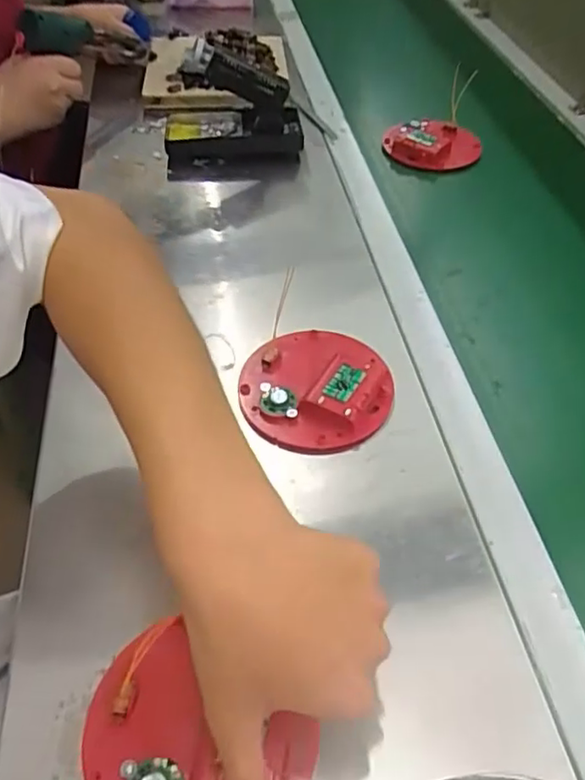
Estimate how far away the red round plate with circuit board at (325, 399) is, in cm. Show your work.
Endpoints: (237, 392), (394, 392)
Actual size: about 12.6 cm
Size in pixels = 394 - 237 = 157 px
Focal length: about 610 px
Depth = focal length * actual size / size in pixels = 610 * 12.6 / 157 = 49.0 cm
